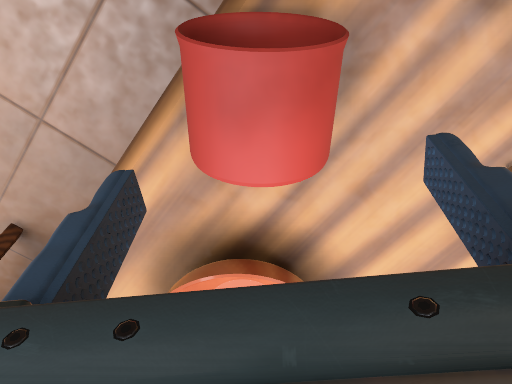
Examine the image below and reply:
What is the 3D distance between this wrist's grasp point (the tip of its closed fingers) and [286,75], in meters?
0.07

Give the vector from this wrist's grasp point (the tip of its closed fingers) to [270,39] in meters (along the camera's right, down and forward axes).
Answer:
(0.001, -0.096, 0.119)

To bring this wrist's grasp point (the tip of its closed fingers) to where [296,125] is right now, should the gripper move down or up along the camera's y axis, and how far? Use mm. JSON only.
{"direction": "up", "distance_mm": 29}

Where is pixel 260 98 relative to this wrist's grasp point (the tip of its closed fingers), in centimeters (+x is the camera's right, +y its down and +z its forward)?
(-0.6, -4.1, 4.9)

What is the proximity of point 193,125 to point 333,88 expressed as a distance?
82 millimetres

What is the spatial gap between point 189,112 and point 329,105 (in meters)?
0.08

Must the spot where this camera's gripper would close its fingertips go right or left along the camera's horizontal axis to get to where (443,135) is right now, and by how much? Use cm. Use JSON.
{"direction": "right", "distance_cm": 5.8}

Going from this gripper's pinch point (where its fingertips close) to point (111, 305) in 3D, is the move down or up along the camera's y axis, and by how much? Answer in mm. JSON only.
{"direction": "down", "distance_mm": 28}

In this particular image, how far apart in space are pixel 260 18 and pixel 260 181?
0.378 feet

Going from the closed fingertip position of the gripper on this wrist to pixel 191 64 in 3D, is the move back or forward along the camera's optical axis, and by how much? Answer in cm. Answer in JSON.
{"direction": "forward", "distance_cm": 5.8}

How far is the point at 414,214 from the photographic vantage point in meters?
0.36

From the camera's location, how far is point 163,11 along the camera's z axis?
1.01m

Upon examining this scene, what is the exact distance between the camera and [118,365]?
0.219 ft

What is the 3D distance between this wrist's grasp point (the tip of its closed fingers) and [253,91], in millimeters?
65

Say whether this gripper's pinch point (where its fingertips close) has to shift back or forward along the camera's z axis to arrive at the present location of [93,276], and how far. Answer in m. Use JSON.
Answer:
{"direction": "back", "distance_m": 0.040}

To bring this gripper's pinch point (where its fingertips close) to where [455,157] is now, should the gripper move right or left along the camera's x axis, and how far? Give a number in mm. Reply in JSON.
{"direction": "right", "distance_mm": 56}

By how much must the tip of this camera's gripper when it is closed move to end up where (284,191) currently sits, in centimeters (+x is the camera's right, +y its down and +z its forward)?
(1.5, 0.6, 18.6)

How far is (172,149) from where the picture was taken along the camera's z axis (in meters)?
0.33

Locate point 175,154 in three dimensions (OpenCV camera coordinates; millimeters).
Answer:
(-64, -30, 334)

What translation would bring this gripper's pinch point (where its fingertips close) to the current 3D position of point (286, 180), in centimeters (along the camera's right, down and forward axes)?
(0.9, 0.0, 7.9)
